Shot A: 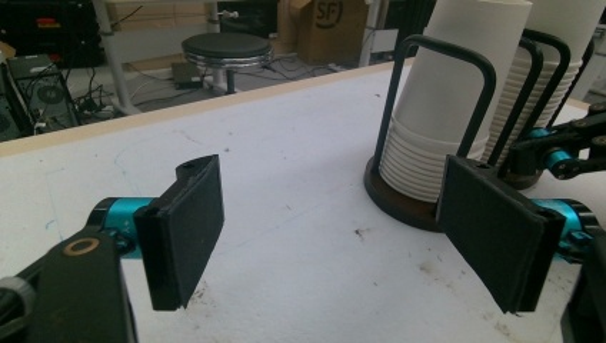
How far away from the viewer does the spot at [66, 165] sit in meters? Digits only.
0.269

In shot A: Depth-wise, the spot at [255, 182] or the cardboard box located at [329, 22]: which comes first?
spot at [255, 182]

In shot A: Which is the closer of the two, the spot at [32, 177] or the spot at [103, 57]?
spot at [32, 177]

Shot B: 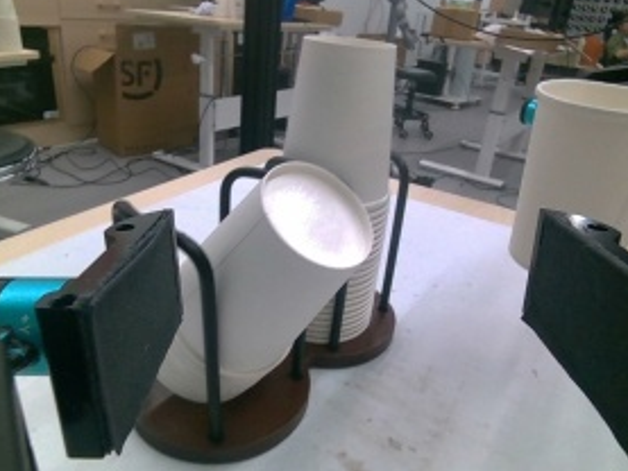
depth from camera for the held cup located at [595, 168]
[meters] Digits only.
0.223

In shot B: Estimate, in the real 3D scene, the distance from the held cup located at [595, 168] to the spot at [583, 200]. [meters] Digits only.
0.016

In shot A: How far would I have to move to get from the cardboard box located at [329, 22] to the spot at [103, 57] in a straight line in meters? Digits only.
1.641

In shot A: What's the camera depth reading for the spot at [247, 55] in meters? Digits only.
1.027

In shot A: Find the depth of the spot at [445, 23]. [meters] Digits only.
0.193

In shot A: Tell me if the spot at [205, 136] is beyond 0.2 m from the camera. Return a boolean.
True

